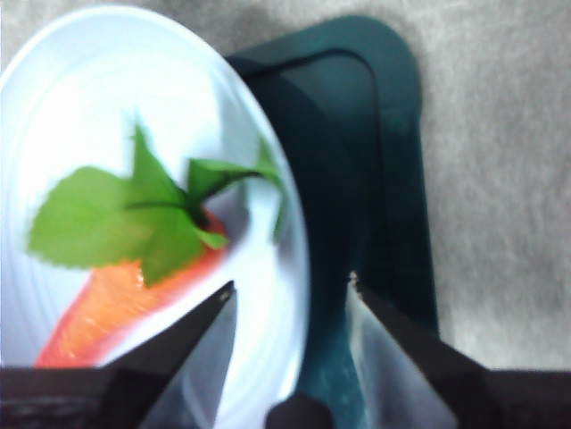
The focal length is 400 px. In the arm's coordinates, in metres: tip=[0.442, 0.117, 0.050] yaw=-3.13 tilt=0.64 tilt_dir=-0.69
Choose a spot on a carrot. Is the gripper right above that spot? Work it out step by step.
Carrot: at (97, 312)
Spot straight below the gripper: (300, 308)
Offset right in the picture ~ -0.084 m
Offset up in the picture ~ -0.009 m
Picture right, in the arm's axes = (cos(yaw), sin(yaw)) = (cos(-3.13), sin(-3.13)) = (-1.000, -0.012)
Picture up, in the arm's axes = (-sin(yaw), cos(yaw)) = (0.012, -1.000)
Move = offset right * picture right + offset up * picture up = -0.084 * (-1.000, -0.012) + (-0.009) * (0.012, -1.000) = (0.084, 0.010) m
Target = tip + move = (0.442, 0.117) + (0.084, 0.010) = (0.526, 0.127) m
Length of the move = sqrt(0.084**2 + 0.010**2) = 0.085 m
Lined up (within 0.02 m)? 0.085 >= 0.02, so no
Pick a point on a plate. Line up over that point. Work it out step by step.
Plate: at (53, 106)
Spot straight below the gripper: (300, 308)
Offset right in the picture ~ -0.131 m
Offset up in the picture ~ 0.081 m
Picture right, in the arm's axes = (cos(yaw), sin(yaw)) = (cos(-3.13), sin(-3.13)) = (-1.000, -0.012)
Picture up, in the arm's axes = (-sin(yaw), cos(yaw)) = (0.012, -1.000)
Move = offset right * picture right + offset up * picture up = -0.131 * (-1.000, -0.012) + 0.081 * (0.012, -1.000) = (0.132, -0.079) m
Target = tip + move = (0.442, 0.117) + (0.132, -0.079) = (0.574, 0.038) m
Length of the move = sqrt(0.132**2 + (-0.079)**2) = 0.154 m
Lined up before the move (within 0.02 m)? 0.154 >= 0.02, so no
